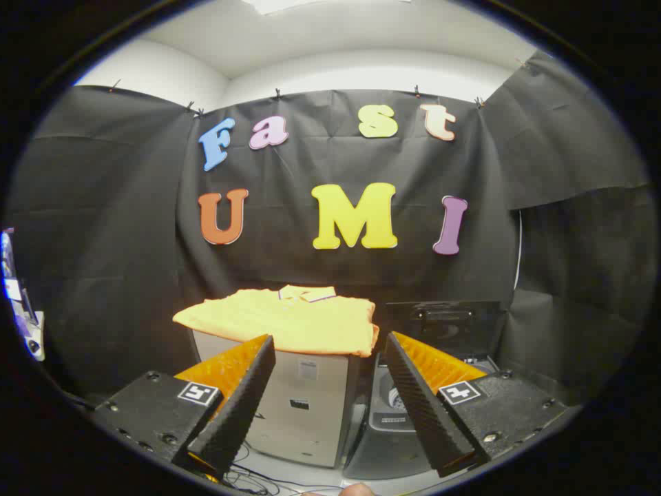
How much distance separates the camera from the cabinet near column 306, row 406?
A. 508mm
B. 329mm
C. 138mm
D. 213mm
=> B.
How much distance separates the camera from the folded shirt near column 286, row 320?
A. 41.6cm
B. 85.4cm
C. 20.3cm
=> A.
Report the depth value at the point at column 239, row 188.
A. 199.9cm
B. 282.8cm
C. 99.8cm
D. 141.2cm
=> C.
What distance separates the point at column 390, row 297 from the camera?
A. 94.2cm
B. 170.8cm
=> A.
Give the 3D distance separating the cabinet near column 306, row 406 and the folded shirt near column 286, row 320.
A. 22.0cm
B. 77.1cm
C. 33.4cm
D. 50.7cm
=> A.
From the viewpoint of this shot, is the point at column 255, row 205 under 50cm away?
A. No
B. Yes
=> A.
